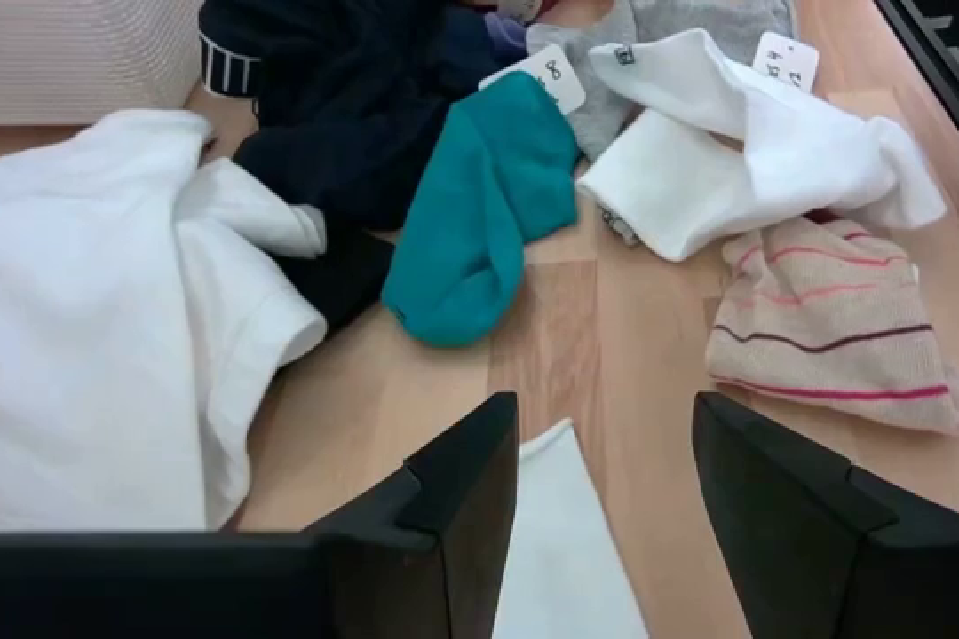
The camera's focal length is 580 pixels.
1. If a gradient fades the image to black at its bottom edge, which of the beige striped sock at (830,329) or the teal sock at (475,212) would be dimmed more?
The beige striped sock
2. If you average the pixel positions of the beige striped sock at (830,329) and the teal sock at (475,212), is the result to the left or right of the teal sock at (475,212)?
Right
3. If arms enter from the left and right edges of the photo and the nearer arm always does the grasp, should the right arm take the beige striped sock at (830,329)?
Yes
